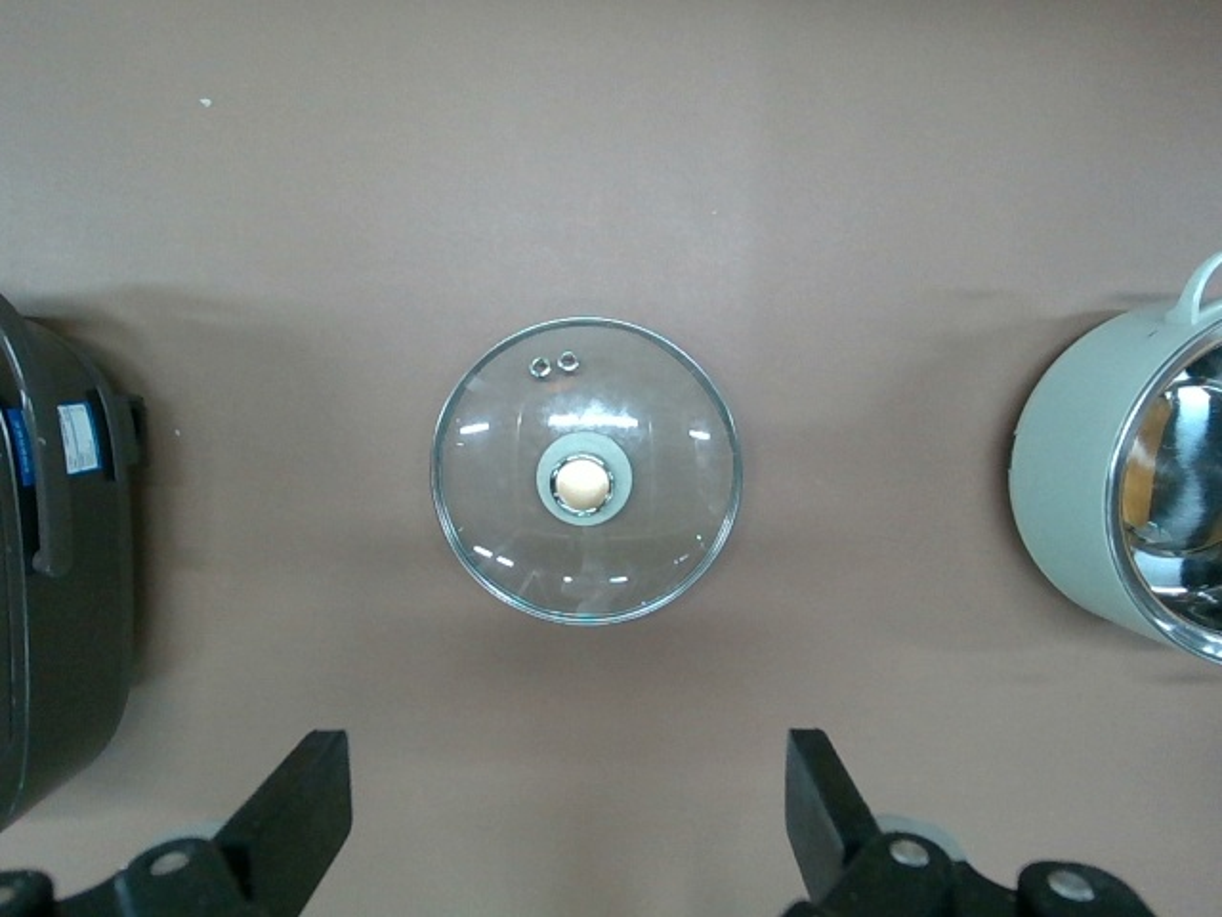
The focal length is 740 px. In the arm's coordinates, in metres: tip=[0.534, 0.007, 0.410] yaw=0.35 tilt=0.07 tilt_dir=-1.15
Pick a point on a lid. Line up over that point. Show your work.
Lid: at (587, 463)
Where the gripper would land: (599, 475)
Offset right in the picture ~ -0.009 m
Offset up in the picture ~ 0.008 m
Picture right, in the arm's axes = (cos(yaw), sin(yaw)) = (cos(0.35), sin(0.35)) = (0.939, 0.343)
Picture up, in the arm's axes = (-sin(yaw), cos(yaw)) = (-0.343, 0.939)
Move = offset right * picture right + offset up * picture up = -0.009 * (0.939, 0.343) + 0.008 * (-0.343, 0.939) = (-0.011, 0.004) m
Target = tip + move = (0.534, 0.007) + (-0.011, 0.004) = (0.523, 0.011) m
Distance to move = sqrt((-0.011)**2 + 0.004**2) = 0.012 m
Lined up before the move (within 0.02 m)? 0.012 < 0.02, so yes
